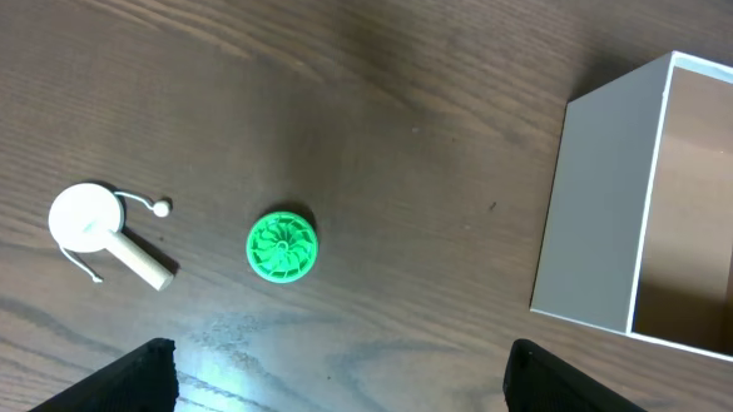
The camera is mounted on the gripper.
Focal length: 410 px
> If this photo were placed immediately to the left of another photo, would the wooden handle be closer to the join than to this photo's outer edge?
no
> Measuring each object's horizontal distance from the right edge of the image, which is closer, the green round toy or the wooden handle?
the green round toy
